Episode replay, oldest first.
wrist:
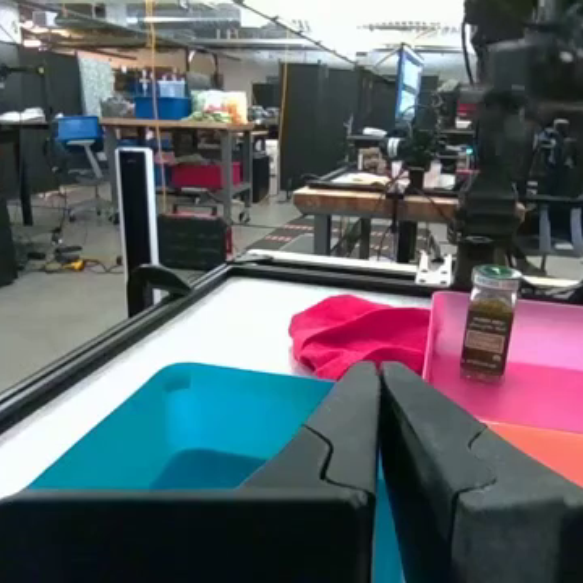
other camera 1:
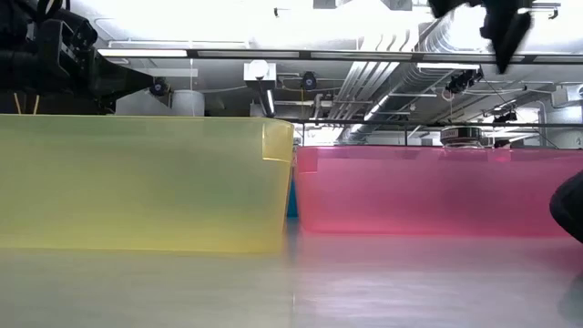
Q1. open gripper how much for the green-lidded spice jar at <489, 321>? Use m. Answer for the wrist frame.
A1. That'd be about 0.040 m.

